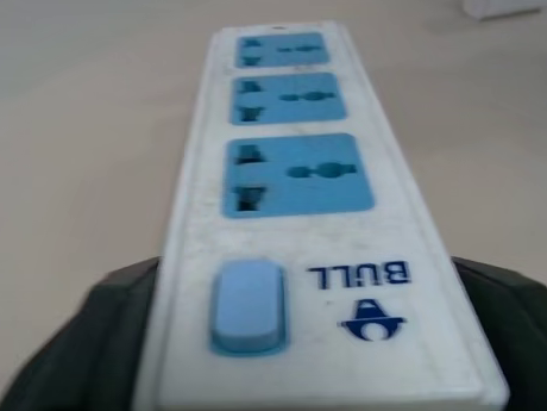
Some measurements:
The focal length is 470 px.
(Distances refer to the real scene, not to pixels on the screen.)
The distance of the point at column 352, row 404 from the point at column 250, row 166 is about 6.3 centimetres.
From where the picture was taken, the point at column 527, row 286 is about 7.4 centimetres away.
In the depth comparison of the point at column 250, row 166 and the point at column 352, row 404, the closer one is the point at column 352, row 404.
